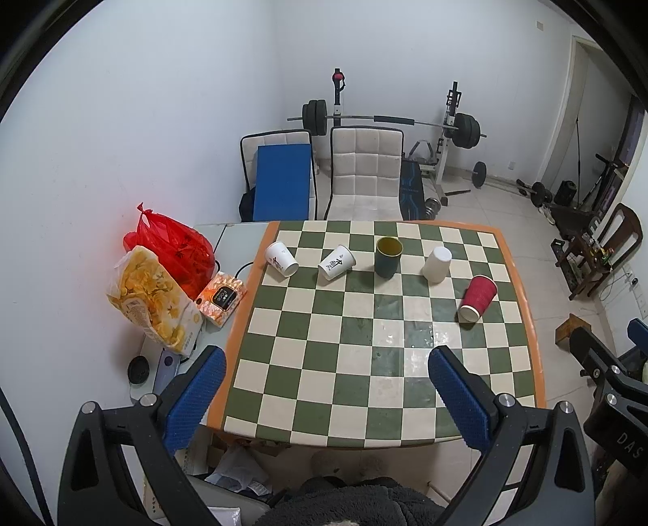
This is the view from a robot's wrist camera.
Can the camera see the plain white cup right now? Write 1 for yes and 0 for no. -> 1
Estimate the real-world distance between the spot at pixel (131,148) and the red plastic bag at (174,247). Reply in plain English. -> It comes to 35.0 centimetres.
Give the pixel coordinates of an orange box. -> (221,297)
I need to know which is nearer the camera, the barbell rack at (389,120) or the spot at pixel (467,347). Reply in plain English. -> The spot at pixel (467,347) is the nearer one.
